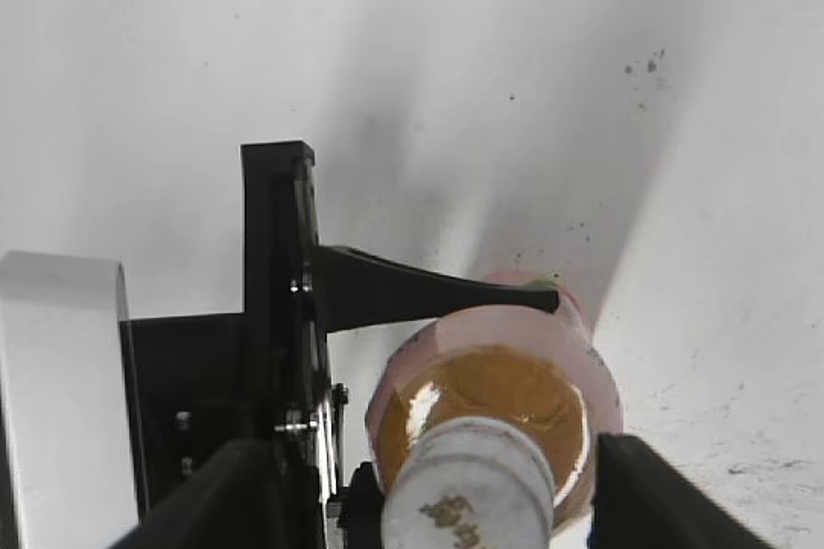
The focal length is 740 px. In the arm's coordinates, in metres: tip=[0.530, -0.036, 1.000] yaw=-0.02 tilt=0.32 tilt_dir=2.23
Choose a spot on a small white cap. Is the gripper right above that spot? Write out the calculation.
Small white cap: at (467, 520)
Going straight down, the gripper lands at: (442, 470)
Error right in the picture: about 0.005 m
Error up in the picture: about -0.009 m
Picture right, in the arm's axes = (cos(yaw), sin(yaw)) = (cos(-0.02), sin(-0.02)) = (1.000, -0.020)
Picture up, in the arm's axes = (-sin(yaw), cos(yaw)) = (0.020, 1.000)
Move = error right * picture right + error up * picture up = 0.005 * (1.000, -0.020) + (-0.009) * (0.020, 1.000) = (0.005, -0.009) m
New position = tip + move = (0.530, -0.036) + (0.005, -0.009) = (0.535, -0.045) m
Distance to move = sqrt(0.005^2 + (-0.009)^2) = 0.010 m
Lined up (within 0.02 m)? 0.010 < 0.02, so yes
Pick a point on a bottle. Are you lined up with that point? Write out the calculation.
Bottle: at (473, 460)
Going straight down, the gripper lands at: (442, 470)
Error right in the picture: about 0.006 m
Error up in the picture: about 0.002 m
Picture right, in the arm's axes = (cos(yaw), sin(yaw)) = (cos(-0.02), sin(-0.02)) = (1.000, -0.020)
Picture up, in the arm's axes = (-sin(yaw), cos(yaw)) = (0.020, 1.000)
Move = error right * picture right + error up * picture up = 0.006 * (1.000, -0.020) + 0.002 * (0.020, 1.000) = (0.006, 0.002) m
New position = tip + move = (0.530, -0.036) + (0.006, 0.002) = (0.536, -0.034) m
Distance to move = sqrt(0.006^2 + 0.002^2) = 0.006 m
Lined up (within 0.02 m)? 0.006 < 0.02, so yes
